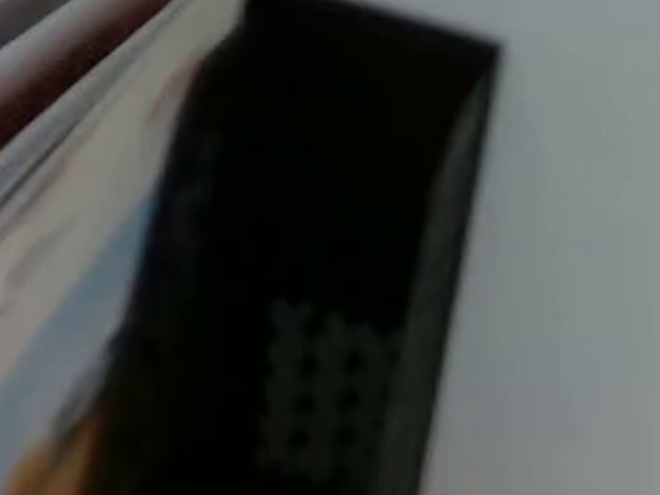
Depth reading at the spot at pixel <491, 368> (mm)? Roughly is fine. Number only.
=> 583
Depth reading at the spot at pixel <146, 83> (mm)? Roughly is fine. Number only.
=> 447
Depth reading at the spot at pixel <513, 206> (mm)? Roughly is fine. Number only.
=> 546
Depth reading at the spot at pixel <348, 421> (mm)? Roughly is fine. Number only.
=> 612
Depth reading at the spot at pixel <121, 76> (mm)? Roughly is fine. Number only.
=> 428
